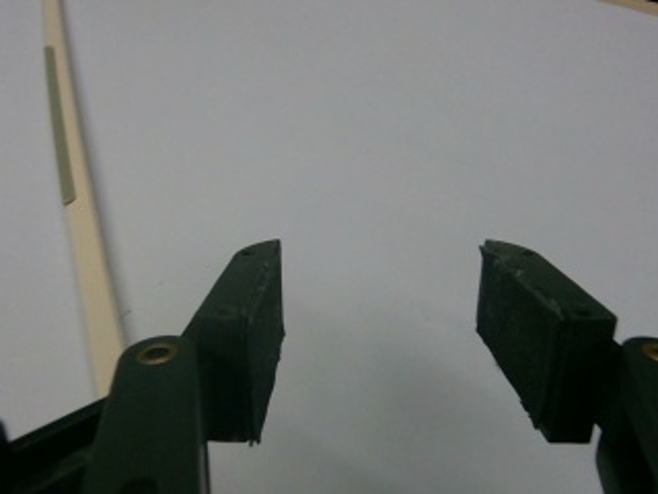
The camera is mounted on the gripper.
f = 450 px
The point at 251,184 is at a depth of nine inches.
Of the point at 319,89 and the point at 406,274, the camera is farther from the point at 319,89.
In the depth comparison of the point at 457,202 and the point at 325,301, the closer one is the point at 325,301.
From the lens, the point at 120,192 is about nine inches away.
The point at 531,114 sits ten inches from the camera.
The estimated distance from the point at 406,274 to the point at 120,192 is six inches.
